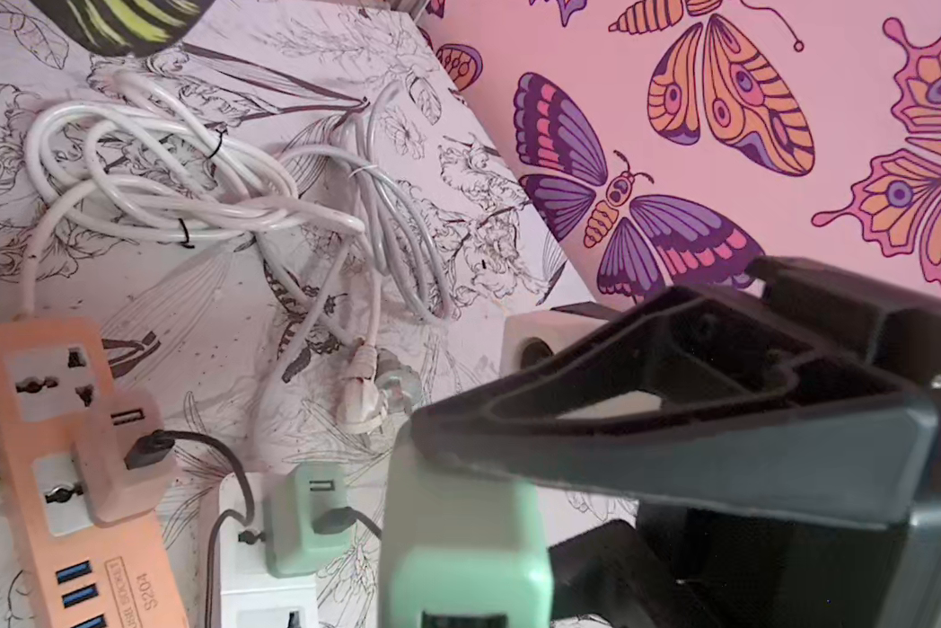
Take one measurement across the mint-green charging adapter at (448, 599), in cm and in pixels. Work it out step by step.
Physical span ≈ 2.4 cm
Edge pixels: (379, 598), (551, 602)
Apparent span = sqrt((551 - 379)^2 + (602 - 598)^2) = 172 px
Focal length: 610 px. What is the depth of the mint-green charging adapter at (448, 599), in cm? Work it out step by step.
Distance = focal length * physical span / apparent span = 610 * 2.4 / 172 = 8.5 cm
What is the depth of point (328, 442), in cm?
38.9
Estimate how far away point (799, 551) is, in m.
0.118
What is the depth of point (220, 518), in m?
0.294
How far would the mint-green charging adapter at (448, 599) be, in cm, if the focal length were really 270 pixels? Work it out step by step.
Distance = focal length * physical span / apparent span = 270 * 2.4 / 172 = 3.8 cm
